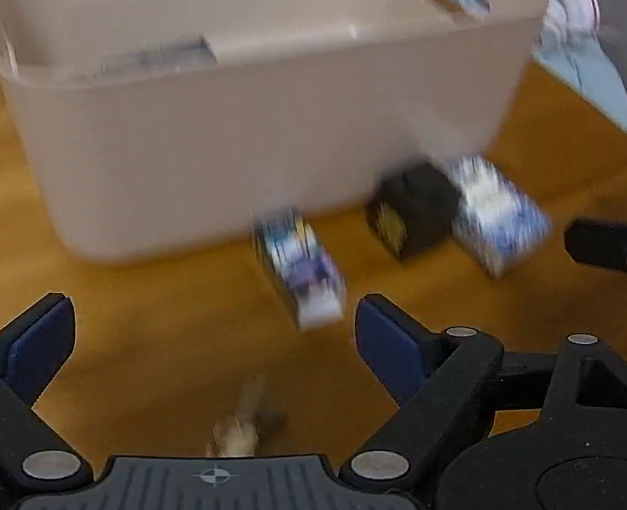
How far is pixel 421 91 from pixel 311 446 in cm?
16.5

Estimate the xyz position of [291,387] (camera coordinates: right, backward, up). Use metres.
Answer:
(-0.009, -0.241, -0.058)

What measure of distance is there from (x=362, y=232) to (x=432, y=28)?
121 millimetres

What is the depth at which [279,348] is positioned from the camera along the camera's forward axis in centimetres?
25.2

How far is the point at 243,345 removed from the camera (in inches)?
9.89

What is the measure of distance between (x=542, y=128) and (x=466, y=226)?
0.157m

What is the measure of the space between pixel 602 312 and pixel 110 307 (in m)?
0.263

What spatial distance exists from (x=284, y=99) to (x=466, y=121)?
12.5 cm

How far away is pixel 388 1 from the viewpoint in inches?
15.95

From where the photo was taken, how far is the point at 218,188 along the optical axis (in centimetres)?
24.1

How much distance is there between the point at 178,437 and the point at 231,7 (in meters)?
0.307

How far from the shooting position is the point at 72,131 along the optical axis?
0.186 meters

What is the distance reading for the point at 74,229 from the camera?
9.27 inches

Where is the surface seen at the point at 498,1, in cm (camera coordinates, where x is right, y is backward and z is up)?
(12.3, -31.3, 15.3)

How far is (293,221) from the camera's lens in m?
0.272

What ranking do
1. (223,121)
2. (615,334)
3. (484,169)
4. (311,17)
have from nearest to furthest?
(223,121) < (615,334) < (484,169) < (311,17)

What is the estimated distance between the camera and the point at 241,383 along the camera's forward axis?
0.239 meters

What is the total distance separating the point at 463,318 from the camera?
10.83 inches

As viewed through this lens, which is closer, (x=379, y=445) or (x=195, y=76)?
(x=379, y=445)

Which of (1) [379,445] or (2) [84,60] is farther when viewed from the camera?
(2) [84,60]

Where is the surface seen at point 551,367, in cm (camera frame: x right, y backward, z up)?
(4.4, -9.5, -2.2)

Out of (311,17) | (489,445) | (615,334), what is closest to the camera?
(489,445)

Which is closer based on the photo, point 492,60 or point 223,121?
point 223,121
